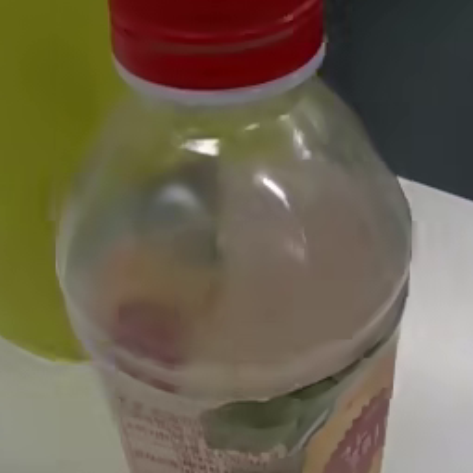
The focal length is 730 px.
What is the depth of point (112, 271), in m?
0.117
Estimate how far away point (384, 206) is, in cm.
12.2
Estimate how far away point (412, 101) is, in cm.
176.1
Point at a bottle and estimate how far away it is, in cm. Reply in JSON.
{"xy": [236, 271], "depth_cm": 11.2}
